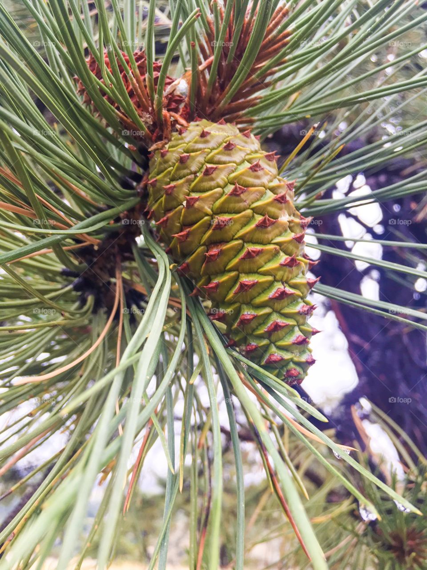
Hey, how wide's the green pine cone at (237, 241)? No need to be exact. ~4 centimeters
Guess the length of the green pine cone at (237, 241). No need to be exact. ~9 centimeters
